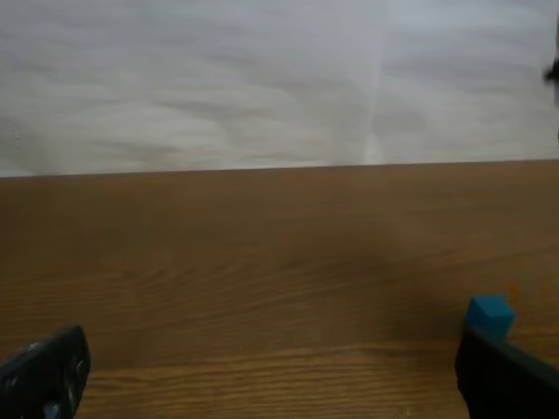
Is the blue cube sitting left or right of the fingertips? Answer in a sentence.

The blue cube lies to the gripper's right.

What's the forward offset of the blue cube from the fingertips along the tool axis, in centimetres? Answer in a sentence.

The along-axis distance from the fingertips to the blue cube works out to 18.5 cm.

